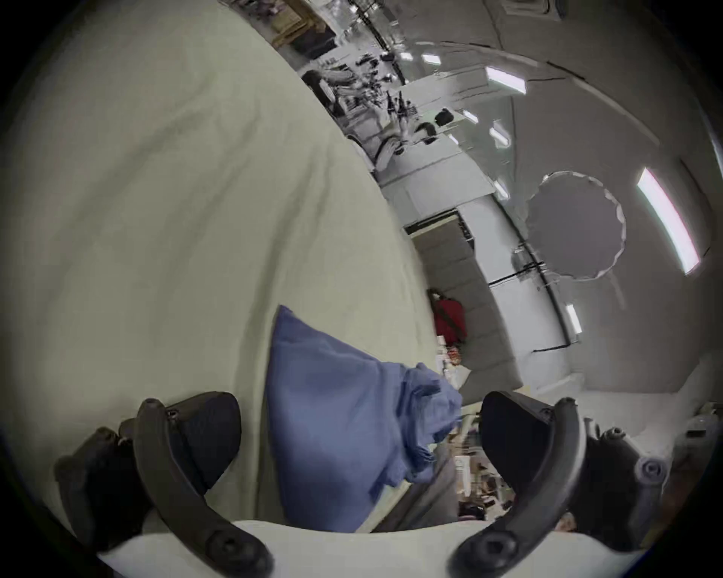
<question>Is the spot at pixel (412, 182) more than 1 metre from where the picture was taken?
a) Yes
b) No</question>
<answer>a)</answer>
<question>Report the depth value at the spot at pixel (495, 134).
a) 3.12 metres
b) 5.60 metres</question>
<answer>b)</answer>
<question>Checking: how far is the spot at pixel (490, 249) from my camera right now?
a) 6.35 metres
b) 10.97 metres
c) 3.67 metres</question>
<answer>a)</answer>
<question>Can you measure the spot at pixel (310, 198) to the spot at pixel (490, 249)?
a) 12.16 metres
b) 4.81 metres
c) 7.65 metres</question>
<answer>c)</answer>
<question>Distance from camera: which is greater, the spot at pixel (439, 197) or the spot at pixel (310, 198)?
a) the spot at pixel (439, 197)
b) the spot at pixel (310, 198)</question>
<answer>a)</answer>
